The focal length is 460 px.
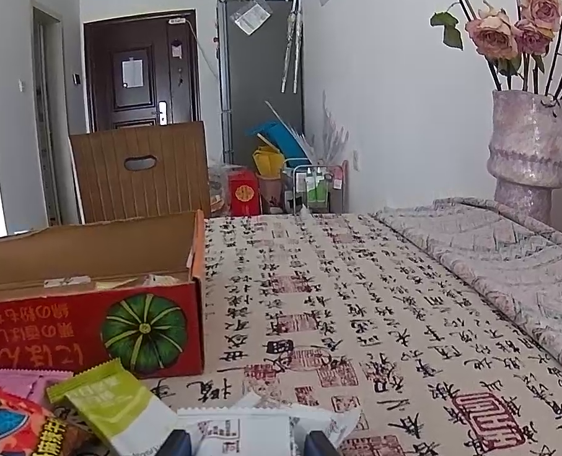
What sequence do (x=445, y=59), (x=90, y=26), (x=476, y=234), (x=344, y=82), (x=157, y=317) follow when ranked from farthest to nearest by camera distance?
1. (x=90, y=26)
2. (x=344, y=82)
3. (x=445, y=59)
4. (x=476, y=234)
5. (x=157, y=317)

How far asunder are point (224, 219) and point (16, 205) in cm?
264.5

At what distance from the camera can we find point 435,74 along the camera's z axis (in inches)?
48.73

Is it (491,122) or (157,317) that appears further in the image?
(491,122)

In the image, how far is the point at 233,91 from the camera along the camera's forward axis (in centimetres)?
310.3

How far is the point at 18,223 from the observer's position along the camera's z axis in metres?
2.823

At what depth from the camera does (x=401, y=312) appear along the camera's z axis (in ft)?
1.347

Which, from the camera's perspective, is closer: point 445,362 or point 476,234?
point 445,362

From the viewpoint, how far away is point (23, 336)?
0.900 feet

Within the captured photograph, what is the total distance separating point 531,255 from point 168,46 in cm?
470.4

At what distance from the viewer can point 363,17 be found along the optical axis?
5.886 feet

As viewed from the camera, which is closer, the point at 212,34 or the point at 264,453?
the point at 264,453

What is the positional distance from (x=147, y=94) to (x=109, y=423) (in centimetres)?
486.0

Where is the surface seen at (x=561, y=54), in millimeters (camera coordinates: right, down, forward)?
(468, -323, 638)

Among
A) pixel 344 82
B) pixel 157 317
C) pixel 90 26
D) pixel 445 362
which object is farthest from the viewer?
pixel 90 26

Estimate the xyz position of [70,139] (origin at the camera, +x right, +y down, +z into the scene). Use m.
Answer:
(-0.580, -0.275, 1.201)

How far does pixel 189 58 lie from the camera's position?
461.4 cm

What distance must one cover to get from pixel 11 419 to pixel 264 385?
16.5cm

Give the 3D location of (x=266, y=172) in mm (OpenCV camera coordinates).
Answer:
(-81, -335, 2748)

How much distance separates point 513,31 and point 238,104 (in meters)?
2.736

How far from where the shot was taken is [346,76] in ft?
6.930

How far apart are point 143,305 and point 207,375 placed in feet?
0.228

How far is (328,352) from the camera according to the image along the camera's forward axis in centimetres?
33.6
